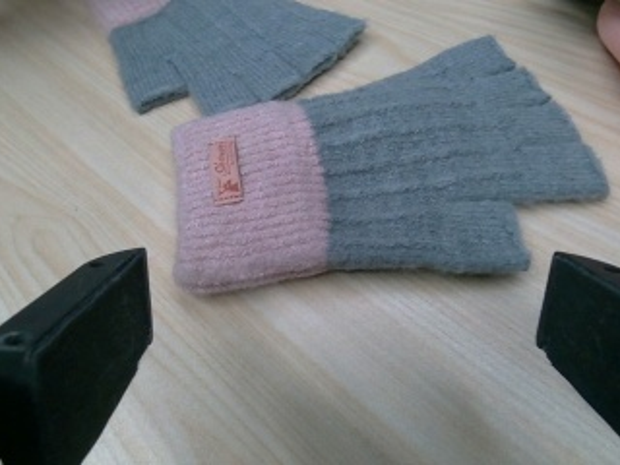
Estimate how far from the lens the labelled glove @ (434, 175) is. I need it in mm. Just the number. 156
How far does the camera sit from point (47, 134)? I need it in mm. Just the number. 203
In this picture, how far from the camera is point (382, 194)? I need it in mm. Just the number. 154
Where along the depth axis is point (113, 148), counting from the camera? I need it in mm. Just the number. 194
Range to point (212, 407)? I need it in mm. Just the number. 128
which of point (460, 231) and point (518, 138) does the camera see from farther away point (518, 138)
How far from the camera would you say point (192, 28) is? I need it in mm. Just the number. 237
